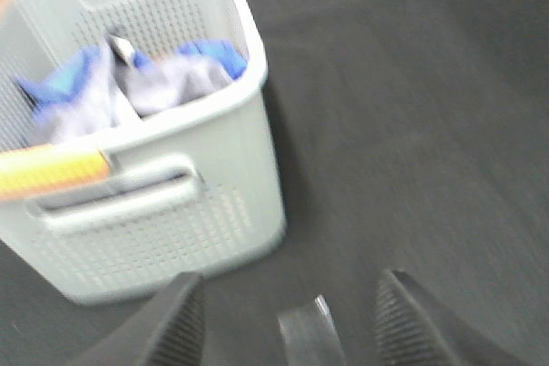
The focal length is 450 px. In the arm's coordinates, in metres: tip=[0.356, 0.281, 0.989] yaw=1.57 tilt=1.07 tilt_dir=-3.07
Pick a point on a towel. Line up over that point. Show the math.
Towel: at (171, 78)
Where the gripper would land: below the picture
Offset right in the picture ≈ -0.146 m
Offset up in the picture ≈ 0.352 m
Picture right, in the arm's axes = (cos(yaw), sin(yaw)) = (cos(1.57), sin(1.57)) = (0.001, 1.000)
Picture up, in the arm's axes = (-sin(yaw), cos(yaw)) = (-1.000, 0.001)
Move = offset right × picture right + offset up × picture up = -0.146 × (0.001, 1.000) + 0.352 × (-1.000, 0.001) = (-0.352, -0.146) m
Target = tip + move = (0.356, 0.281) + (-0.352, -0.146) = (0.004, 0.135) m
Length of the move = √((-0.352)² + (-0.146)²) = 0.381 m
Lined up to begin with (within 0.02 m)? 0.381 ≥ 0.02, so no
